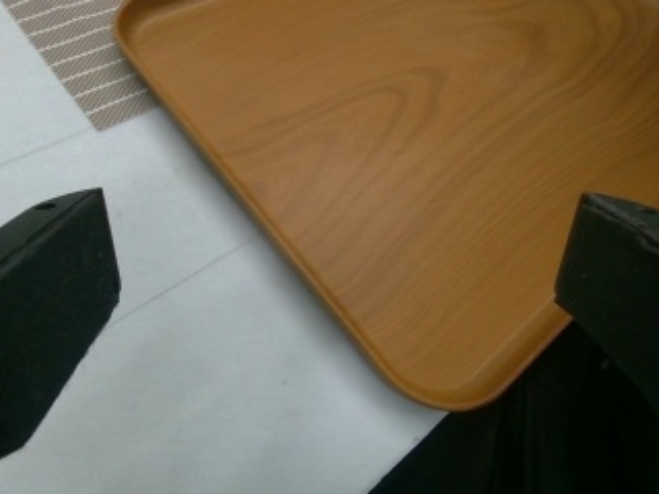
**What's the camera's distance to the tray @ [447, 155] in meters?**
Approximately 0.238m.

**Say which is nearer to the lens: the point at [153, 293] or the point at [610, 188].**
The point at [153, 293].

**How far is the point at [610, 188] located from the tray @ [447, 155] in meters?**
Approximately 0.094m.

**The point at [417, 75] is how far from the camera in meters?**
Approximately 0.261m.

